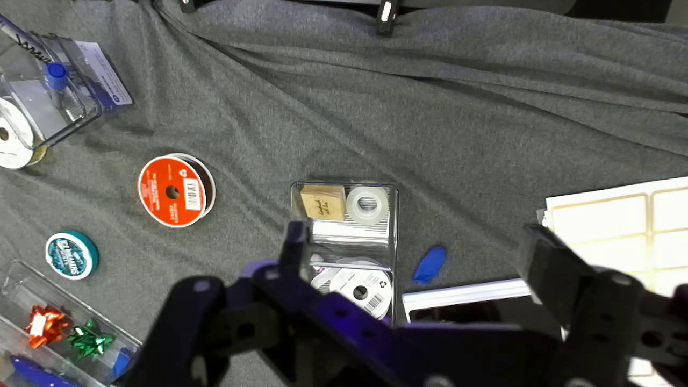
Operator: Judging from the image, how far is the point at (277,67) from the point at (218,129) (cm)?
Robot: 11.7
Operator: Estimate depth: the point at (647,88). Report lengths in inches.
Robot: 16.7
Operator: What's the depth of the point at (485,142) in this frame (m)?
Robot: 0.475
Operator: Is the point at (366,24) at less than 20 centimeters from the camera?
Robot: no
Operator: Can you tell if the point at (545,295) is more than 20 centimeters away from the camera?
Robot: no
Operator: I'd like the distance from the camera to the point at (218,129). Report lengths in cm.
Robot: 52.6
